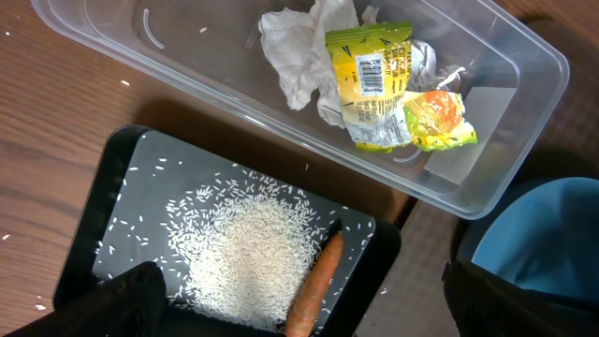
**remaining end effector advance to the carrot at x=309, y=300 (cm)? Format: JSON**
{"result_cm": 15.0}

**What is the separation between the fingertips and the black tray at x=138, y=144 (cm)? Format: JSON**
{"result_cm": 22.9}

